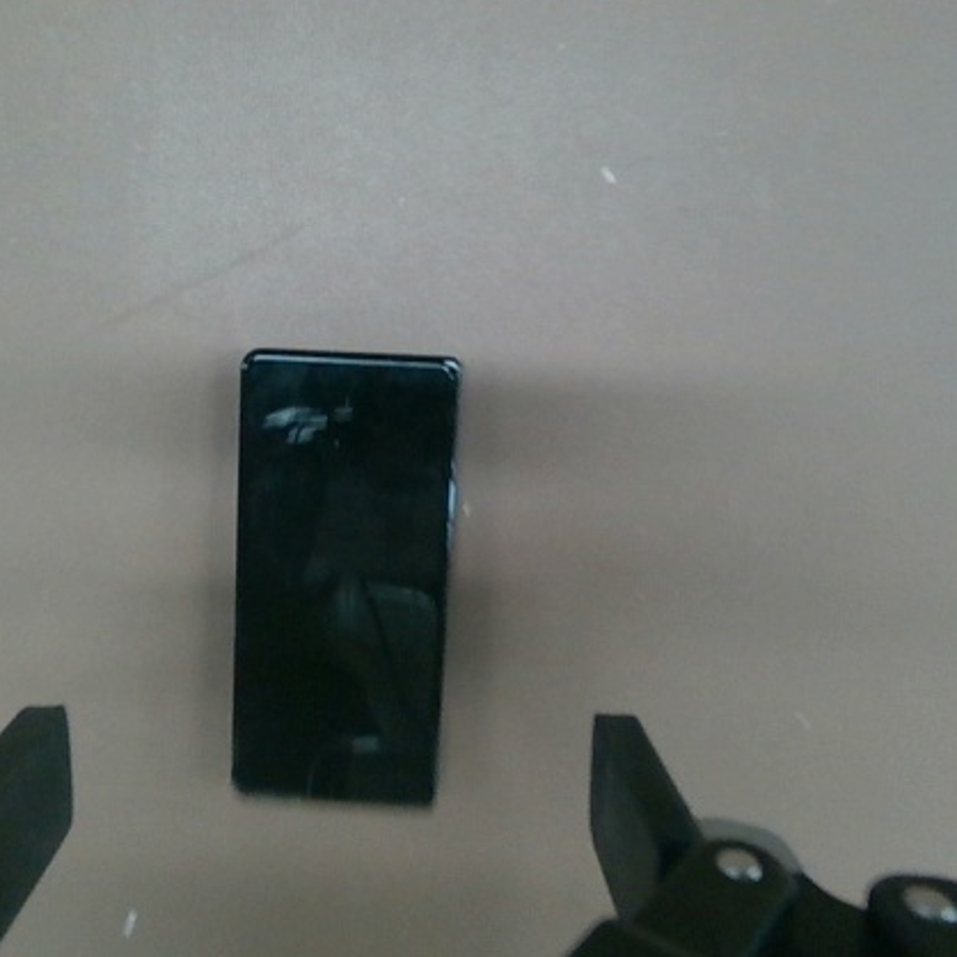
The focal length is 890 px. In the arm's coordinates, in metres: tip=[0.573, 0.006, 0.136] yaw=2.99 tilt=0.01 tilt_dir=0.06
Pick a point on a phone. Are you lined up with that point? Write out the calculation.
Phone: pixel (349, 486)
Where the gripper would land: (363, 548)
Error right in the picture ≈ -0.004 m
Error up in the picture ≈ 0.021 m
Picture right, in the arm's axes = (cos(yaw), sin(yaw)) = (cos(2.99), sin(2.99)) = (-0.989, 0.151)
Picture up, in the arm's axes = (-sin(yaw), cos(yaw)) = (-0.151, -0.989)
Move = error right · picture right + error up · picture up = -0.004 · (-0.989, 0.151) + 0.021 · (-0.151, -0.989) = (0.001, -0.021) m
New position = tip + move = (0.573, 0.006) + (0.001, -0.021) = (0.574, -0.015) m
Length of the move = √(0.001² + (-0.021)²) = 0.021 m
Lined up (within 0.02 m)? 0.021 ≥ 0.02, so no
